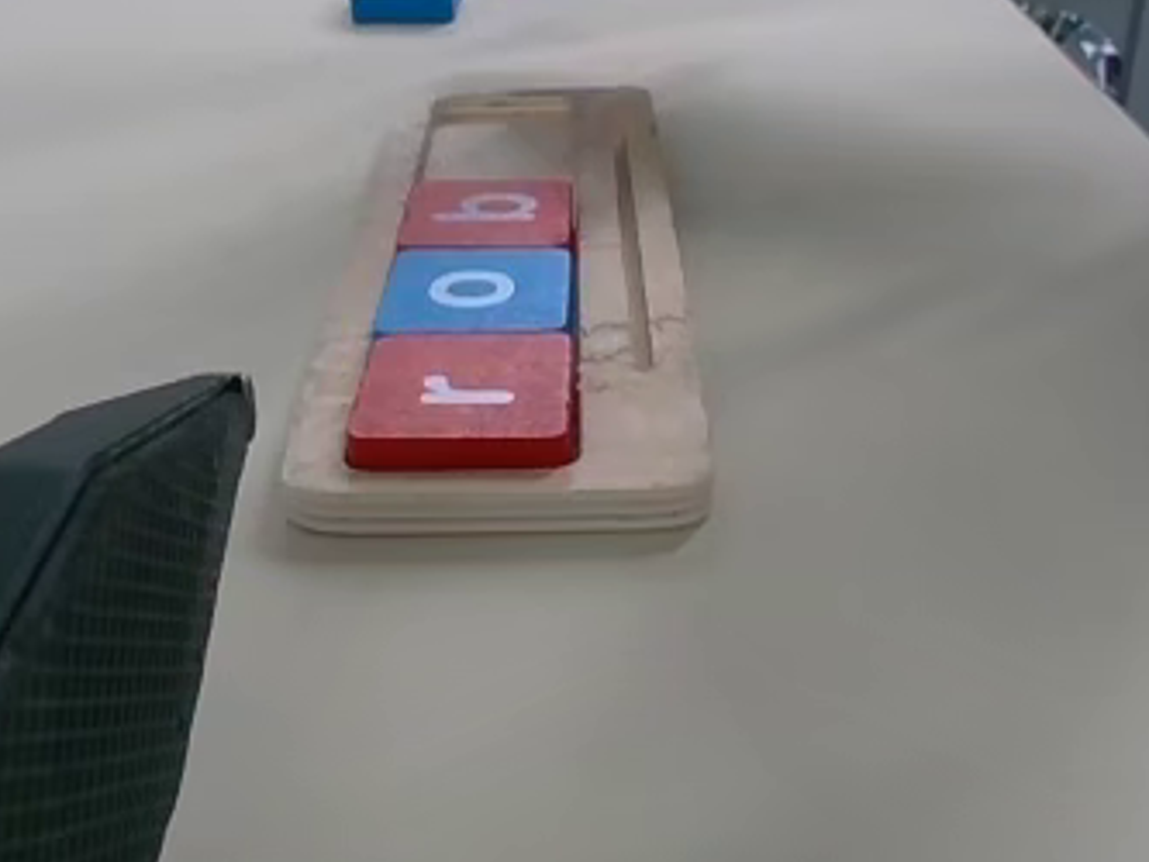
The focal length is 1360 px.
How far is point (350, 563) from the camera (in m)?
0.184
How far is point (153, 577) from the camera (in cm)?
8.2
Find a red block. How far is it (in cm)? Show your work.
Pixel: (446, 401)
Endpoints: (357, 403), (577, 403)
Size in the image = 577 - 357 = 220 px
True size ≈ 3.2 cm
Distance = focal length × true size / size in the image = 1360 × 3.2 / 220 = 19.8 cm
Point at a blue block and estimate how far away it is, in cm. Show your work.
Pixel: (446, 291)
Endpoints: (383, 294), (570, 289)
Size in the image = √((570 - 383)² + (294 - 289)²) = 187 px
True size ≈ 3.1 cm
Distance = focal length × true size / size in the image = 1360 × 3.1 / 187 = 22.5 cm
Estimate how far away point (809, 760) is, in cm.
15.1
